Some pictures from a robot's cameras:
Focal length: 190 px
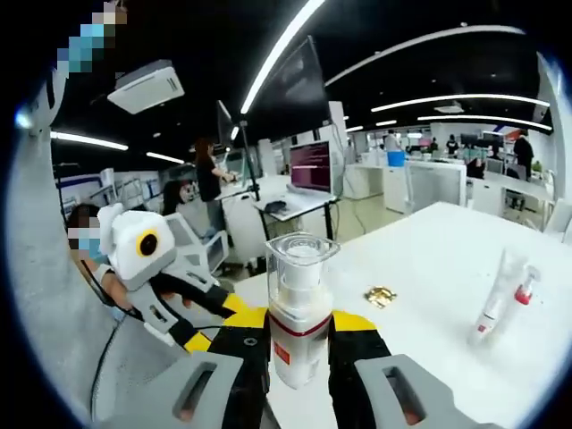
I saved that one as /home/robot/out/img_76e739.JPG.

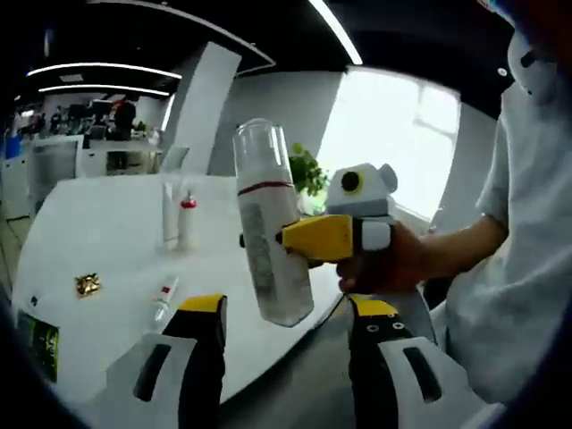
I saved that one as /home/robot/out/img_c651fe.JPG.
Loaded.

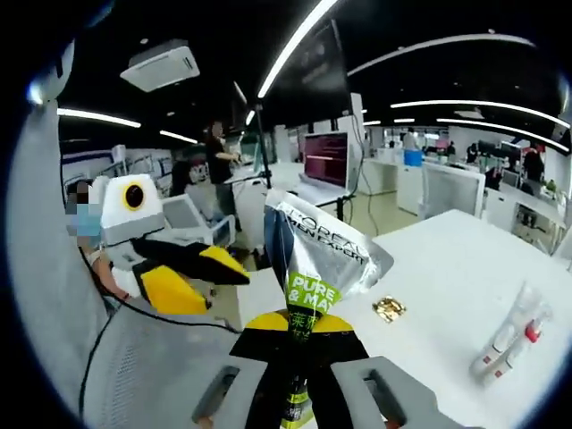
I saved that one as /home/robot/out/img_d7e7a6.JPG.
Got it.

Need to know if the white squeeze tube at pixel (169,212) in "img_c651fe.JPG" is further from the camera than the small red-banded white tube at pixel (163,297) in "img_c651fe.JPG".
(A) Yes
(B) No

A

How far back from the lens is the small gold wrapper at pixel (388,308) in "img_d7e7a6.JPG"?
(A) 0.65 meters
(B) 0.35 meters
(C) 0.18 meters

B

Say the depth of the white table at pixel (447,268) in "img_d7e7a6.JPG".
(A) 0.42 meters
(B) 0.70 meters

A

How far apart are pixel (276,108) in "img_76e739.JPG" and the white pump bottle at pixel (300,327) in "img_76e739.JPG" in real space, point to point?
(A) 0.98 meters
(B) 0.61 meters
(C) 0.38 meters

A

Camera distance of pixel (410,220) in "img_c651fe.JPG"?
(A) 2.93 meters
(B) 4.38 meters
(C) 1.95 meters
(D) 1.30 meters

C

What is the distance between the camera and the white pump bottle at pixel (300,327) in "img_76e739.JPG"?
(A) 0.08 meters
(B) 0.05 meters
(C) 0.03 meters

A

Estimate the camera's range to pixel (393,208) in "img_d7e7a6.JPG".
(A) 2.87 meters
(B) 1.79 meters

A

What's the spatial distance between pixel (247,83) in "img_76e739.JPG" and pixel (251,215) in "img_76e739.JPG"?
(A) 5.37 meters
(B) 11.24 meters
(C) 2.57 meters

C

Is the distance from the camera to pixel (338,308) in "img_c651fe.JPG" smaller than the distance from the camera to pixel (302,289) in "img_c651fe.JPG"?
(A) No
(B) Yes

A

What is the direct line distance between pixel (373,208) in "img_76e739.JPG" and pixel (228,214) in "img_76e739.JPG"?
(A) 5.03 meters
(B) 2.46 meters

B

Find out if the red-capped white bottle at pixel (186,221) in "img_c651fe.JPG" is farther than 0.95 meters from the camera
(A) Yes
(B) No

B

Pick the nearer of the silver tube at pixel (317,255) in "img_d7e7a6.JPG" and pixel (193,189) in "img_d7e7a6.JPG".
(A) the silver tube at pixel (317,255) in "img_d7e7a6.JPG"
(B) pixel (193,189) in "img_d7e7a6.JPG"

A

